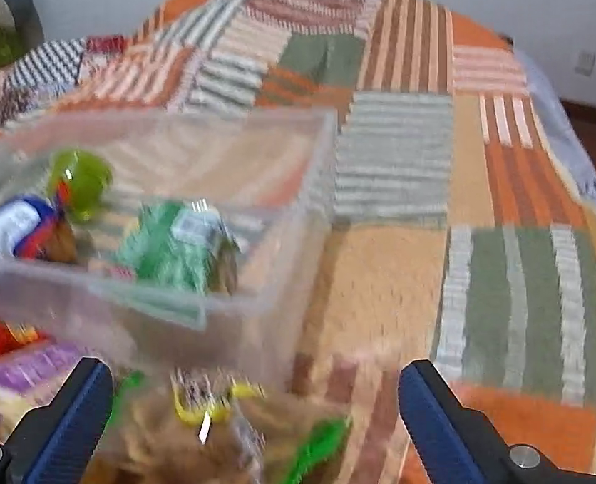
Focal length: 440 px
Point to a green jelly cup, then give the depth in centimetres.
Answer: column 81, row 182, 29.3 cm
